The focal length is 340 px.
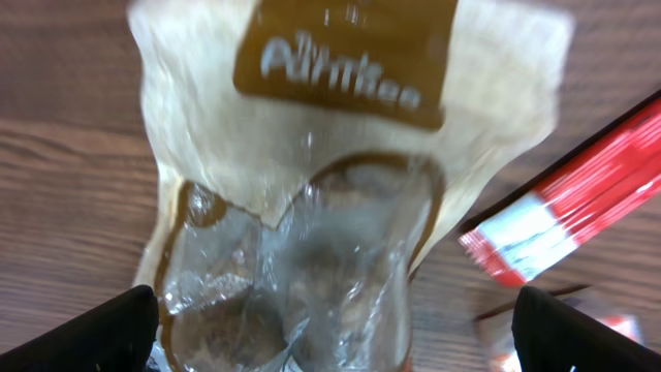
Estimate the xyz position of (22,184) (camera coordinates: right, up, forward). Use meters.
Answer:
(-0.150, 0.002, 0.160)

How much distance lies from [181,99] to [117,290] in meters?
0.109

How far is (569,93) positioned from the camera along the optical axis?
0.131 metres

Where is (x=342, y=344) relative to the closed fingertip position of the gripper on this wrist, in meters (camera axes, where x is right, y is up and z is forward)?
(0.005, -0.027, 0.035)

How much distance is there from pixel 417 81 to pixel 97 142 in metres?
0.143

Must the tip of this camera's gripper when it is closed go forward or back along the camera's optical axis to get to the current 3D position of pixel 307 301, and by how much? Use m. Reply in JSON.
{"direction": "forward", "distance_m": 0.040}

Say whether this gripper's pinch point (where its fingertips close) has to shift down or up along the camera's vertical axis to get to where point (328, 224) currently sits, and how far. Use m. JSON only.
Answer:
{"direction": "up", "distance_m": 0.020}

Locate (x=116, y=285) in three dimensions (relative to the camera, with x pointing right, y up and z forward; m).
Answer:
(-0.108, -0.049, 0.167)

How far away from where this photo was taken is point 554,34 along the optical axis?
12.6cm

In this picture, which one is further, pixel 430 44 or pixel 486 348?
pixel 486 348

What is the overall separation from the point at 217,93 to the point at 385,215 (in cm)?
7.4

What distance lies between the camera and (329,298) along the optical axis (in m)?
0.134

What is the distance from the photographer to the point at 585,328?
68mm

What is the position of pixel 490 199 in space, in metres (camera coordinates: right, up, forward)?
(0.067, -0.005, 0.141)

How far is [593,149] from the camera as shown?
0.128 m

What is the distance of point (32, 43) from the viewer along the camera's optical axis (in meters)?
0.146

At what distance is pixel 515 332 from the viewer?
0.086m

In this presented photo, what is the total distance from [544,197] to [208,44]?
136 millimetres

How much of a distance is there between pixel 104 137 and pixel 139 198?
31mm

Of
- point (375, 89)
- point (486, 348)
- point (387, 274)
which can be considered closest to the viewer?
point (375, 89)

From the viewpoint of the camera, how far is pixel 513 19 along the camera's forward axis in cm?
12.5

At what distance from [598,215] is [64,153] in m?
0.231

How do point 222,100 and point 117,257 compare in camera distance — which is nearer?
point 222,100

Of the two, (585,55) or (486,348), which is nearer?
(585,55)

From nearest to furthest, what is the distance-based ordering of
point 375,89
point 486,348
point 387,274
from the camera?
point 375,89 < point 387,274 < point 486,348

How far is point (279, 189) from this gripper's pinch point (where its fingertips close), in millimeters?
47

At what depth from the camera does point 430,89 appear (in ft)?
0.370
